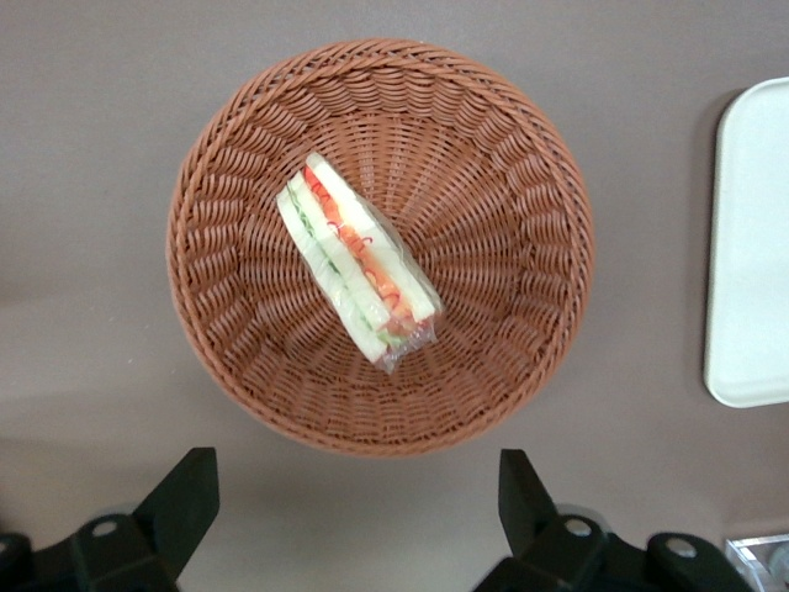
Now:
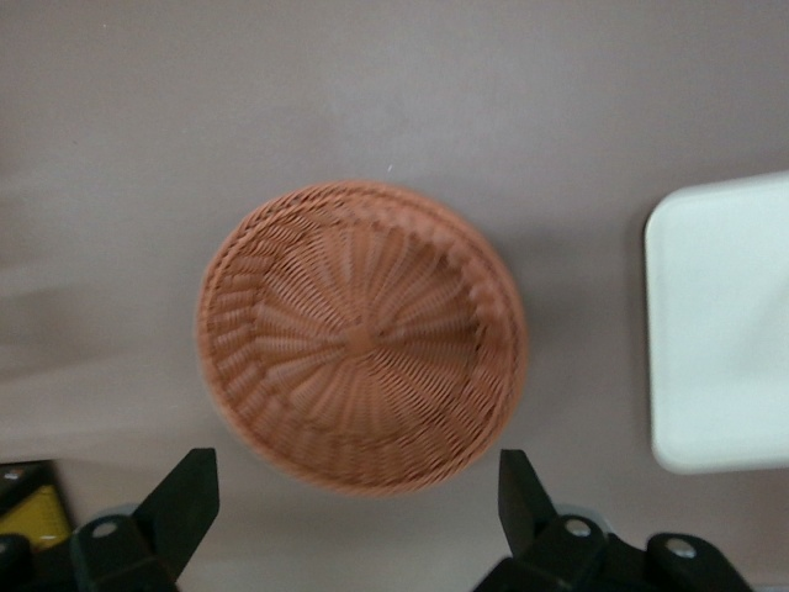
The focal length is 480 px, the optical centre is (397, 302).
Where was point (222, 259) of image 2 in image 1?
[206, 149]
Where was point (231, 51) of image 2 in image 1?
out of view
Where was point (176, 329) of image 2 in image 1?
[133, 258]
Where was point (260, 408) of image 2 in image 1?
[250, 355]
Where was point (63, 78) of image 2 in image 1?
out of view
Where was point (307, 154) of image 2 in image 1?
[314, 19]
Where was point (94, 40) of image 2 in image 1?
out of view
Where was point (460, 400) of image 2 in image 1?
[498, 337]
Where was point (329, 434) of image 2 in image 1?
[336, 386]
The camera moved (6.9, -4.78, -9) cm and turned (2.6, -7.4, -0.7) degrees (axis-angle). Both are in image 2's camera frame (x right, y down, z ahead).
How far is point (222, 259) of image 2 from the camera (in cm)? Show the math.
Match in image 1: (206, 149)
Lens distortion: small
Corrected for the turn = (206, 149) rotated by (-2.6, 7.4, 0.7) degrees = (278, 177)
Parallax in y = 177 - 259 = -82 px
Pixels from centre = 177 - 302 = -125 px
Depth = (focal length * move down - pixels from centre * move ahead) / parallax = (480 * (-4.78) - (-125) * (-9)) / (-82) = (-2294.4 - 1125) / (-82) = -3419.4 / (-82) = 41.7 cm
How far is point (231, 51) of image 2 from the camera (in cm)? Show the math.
Match in image 1: out of view, so can't triangulate
Estimated depth ~ 41.7 cm
